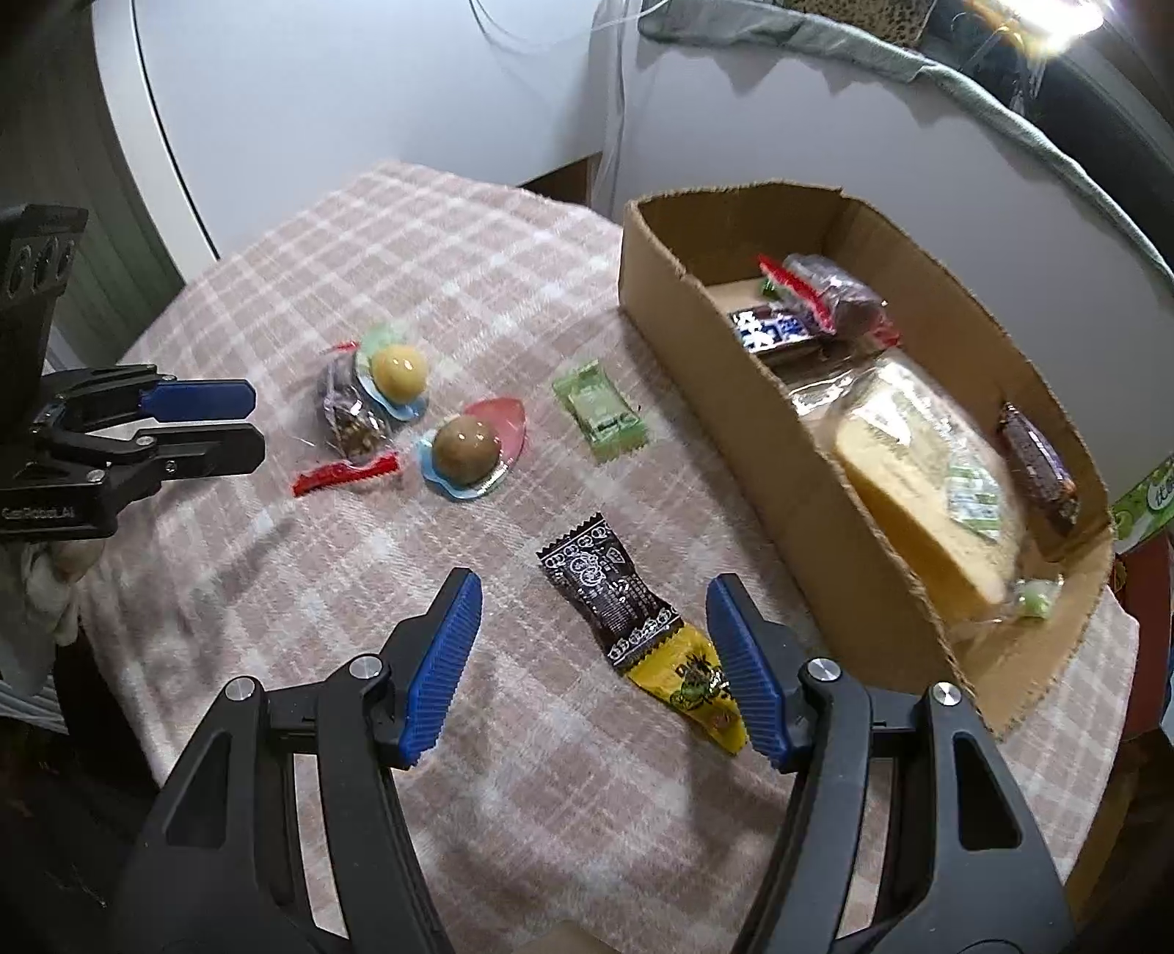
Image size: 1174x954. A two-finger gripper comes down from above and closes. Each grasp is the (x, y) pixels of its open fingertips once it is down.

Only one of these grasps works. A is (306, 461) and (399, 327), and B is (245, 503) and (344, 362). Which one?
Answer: A

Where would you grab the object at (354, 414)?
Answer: [[314, 456], [446, 359]]

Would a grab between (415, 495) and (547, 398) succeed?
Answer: Yes

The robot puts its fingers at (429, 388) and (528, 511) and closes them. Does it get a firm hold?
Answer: No

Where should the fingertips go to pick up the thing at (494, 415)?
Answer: [[423, 481], [533, 403]]

